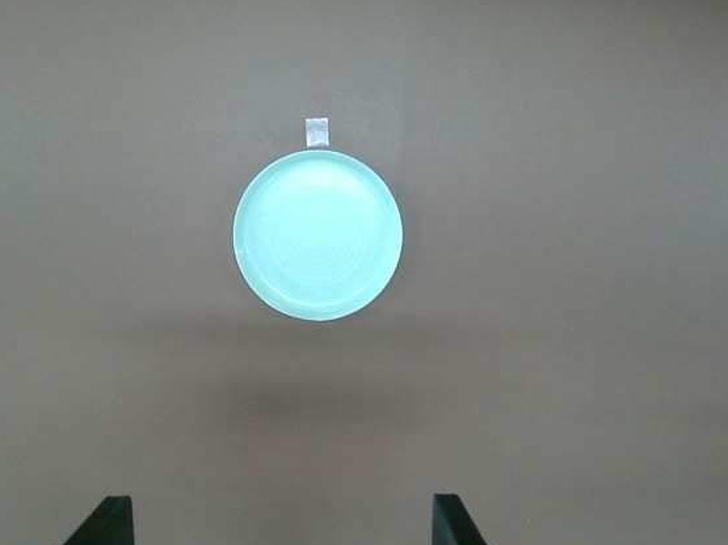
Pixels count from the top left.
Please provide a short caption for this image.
Pale turquoise plate on a plain surface
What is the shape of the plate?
Round
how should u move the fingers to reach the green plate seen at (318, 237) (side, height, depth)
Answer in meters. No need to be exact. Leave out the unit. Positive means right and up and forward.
(0.01, 0.11, 0.42)
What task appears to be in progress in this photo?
Possibly positioning or picking up tableware
